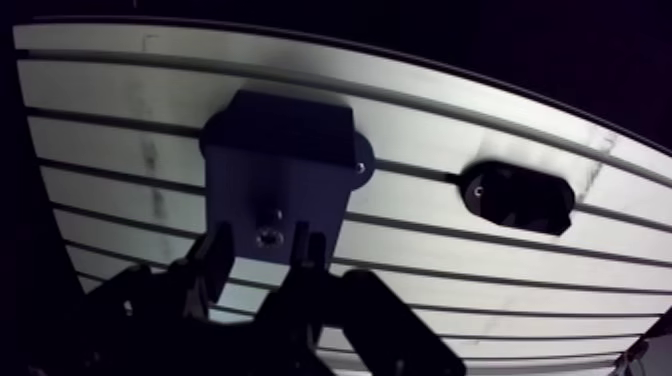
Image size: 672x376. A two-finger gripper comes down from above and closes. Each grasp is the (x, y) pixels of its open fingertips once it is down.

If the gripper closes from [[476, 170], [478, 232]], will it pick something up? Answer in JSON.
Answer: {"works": false, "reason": "slips"}

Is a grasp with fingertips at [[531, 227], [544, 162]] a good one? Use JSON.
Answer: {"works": true}

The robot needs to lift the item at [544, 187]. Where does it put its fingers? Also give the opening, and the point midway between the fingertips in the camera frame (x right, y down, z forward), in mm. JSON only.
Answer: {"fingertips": [[507, 231], [524, 149]], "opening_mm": 77, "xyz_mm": [137, -4, 263]}

